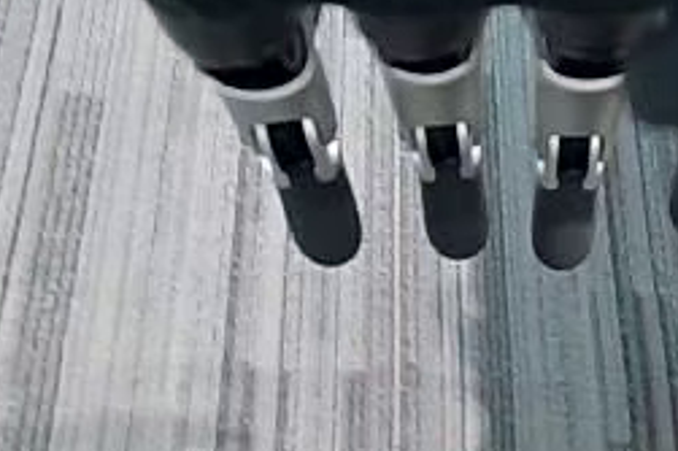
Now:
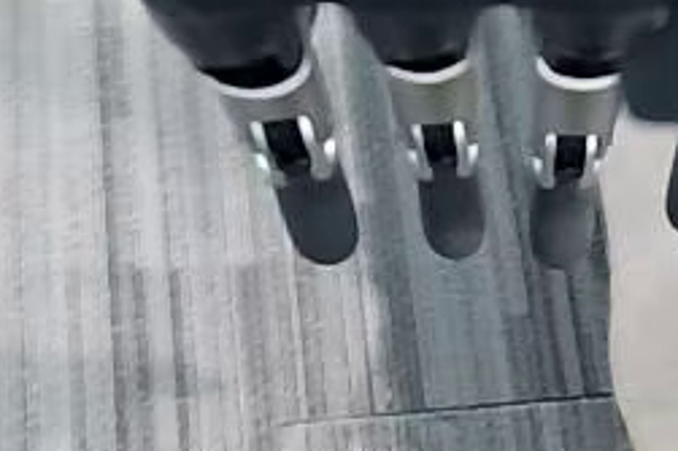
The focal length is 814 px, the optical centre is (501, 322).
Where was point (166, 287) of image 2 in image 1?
[275, 388]
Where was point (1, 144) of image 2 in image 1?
[136, 238]
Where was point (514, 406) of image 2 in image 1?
out of view
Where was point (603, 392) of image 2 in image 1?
out of view
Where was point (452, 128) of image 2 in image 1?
on the gripper
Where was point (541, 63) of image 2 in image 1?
on the gripper
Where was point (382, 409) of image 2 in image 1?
out of view
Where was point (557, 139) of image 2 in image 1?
on the gripper
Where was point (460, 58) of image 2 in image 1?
on the gripper
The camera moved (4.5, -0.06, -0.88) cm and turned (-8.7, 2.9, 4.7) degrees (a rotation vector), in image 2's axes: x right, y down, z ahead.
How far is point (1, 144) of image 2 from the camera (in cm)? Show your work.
In image 1: (136, 238)
Lens distortion: small
With the camera's turn undone = (136, 238) rotated by (8.7, -2.9, -4.7) degrees = (64, 140)
Shift in x = 64 - 1 = 63 px
Pixels from centre = 64 - 501 = -437 px
Depth = (focal length * move right - pixels from centre * move ahead) / shift = (814 * 4.5 - (-437) * (-0.88)) / 63 = (3663 - 384.56) / 63 = 3278.44 / 63 = 52.0 cm
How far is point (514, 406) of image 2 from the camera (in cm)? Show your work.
In image 1: out of view, so can't triangulate
Depth by eye ~ 58.0 cm
